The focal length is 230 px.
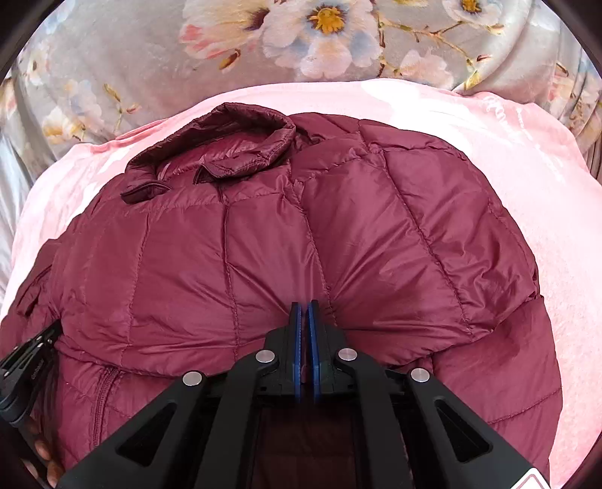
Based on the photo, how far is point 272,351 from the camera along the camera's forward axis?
7.7 cm

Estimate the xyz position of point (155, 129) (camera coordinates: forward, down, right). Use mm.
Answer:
(383, -271, -321)

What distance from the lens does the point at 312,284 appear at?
0.384 ft

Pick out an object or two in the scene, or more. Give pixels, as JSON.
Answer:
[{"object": "grey floral cover", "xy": [188, 56]}, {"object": "pink blanket", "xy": [527, 158]}]

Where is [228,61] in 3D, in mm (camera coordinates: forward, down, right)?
(309, -358, -139)

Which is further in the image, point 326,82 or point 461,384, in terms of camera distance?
point 326,82

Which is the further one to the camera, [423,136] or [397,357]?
[423,136]

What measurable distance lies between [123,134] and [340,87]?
0.518 meters

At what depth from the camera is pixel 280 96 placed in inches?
12.85

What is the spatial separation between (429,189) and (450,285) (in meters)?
0.060

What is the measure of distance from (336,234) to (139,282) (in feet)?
0.413

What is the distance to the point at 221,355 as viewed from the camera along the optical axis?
99 millimetres

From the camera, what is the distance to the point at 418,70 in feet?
1.056

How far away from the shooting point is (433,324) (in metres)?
0.090

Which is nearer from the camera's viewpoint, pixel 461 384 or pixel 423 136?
pixel 461 384

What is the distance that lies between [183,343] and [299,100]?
1.149 feet

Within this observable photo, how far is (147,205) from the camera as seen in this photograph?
17.0 cm

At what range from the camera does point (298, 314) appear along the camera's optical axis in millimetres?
102
